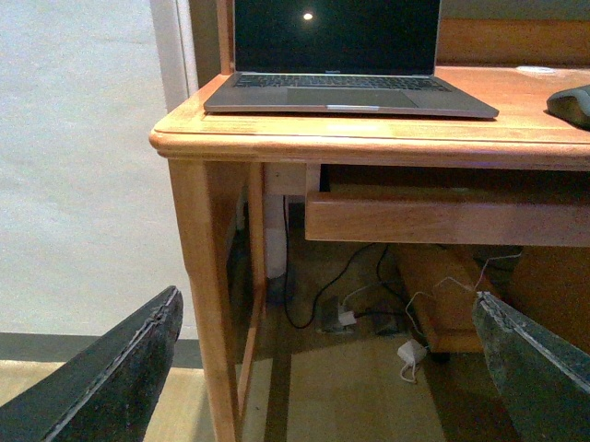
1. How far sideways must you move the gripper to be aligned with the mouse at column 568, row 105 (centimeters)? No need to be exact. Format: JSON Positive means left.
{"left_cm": -27}
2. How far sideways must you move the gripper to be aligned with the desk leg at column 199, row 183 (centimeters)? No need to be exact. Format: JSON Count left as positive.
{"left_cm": 10}
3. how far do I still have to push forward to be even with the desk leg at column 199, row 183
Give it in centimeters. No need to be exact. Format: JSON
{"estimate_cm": 26}
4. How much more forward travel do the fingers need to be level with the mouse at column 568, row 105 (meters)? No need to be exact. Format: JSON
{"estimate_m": 0.30}
